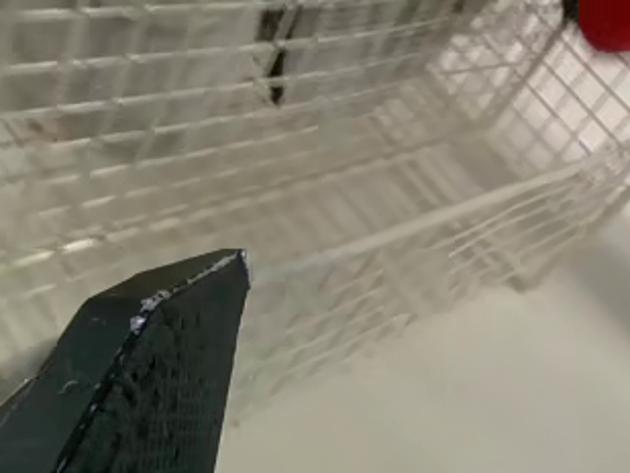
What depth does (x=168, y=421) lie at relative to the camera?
0.258 ft

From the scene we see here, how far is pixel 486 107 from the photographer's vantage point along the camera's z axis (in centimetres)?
40.7

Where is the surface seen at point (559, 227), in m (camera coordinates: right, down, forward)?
(0.108, -0.004, 0.345)

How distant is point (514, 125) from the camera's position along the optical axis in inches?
16.17

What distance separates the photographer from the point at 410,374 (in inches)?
10.78

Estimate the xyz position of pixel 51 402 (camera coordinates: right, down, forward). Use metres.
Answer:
(-0.021, 0.013, 0.068)

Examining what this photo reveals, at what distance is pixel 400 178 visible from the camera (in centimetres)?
36.4

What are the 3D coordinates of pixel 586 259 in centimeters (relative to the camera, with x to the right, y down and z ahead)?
(12.3, 1.1, 35.3)

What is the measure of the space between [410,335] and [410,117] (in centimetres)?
14.0

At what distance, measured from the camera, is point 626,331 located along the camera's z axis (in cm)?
33.6

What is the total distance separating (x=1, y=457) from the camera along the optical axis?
0.07m

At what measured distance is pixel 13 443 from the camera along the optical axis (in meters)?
0.07

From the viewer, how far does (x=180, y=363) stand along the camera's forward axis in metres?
0.08

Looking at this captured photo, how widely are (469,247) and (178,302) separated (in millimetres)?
221
